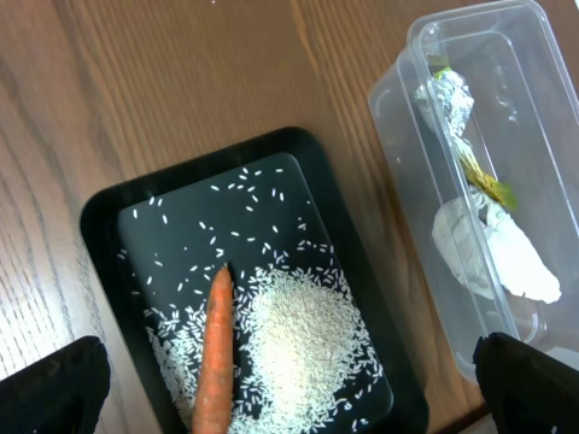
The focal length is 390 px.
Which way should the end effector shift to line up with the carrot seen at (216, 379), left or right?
left
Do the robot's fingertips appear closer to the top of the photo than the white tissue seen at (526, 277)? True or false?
False
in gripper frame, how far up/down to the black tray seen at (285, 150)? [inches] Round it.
down 1
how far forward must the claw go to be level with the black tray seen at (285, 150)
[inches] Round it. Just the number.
10
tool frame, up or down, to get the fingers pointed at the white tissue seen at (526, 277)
down
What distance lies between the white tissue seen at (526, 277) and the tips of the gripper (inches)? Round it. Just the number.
13
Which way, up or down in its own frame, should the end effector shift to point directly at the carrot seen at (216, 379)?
down
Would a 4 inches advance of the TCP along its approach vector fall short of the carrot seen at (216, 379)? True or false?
True
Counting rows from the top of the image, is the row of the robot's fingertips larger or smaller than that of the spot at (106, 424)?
Smaller
